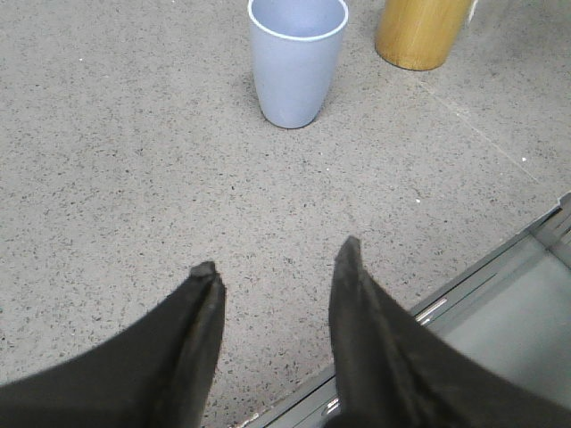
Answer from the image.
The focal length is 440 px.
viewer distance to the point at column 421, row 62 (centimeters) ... 46.1
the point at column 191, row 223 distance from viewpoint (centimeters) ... 34.3
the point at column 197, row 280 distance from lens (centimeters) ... 9.9
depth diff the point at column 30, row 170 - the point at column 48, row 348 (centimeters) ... 8.3
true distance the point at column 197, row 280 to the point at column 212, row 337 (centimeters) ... 1.4
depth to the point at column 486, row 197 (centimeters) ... 37.3
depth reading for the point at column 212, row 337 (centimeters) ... 10.2
